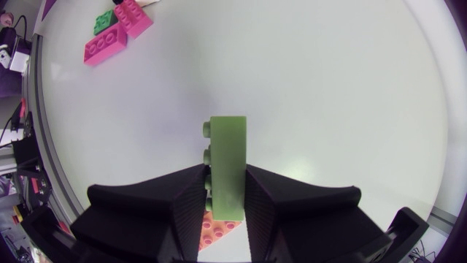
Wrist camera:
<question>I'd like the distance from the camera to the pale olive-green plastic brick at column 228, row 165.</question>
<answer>0.101 meters.</answer>
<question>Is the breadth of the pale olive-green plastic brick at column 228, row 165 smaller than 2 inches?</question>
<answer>Yep.</answer>
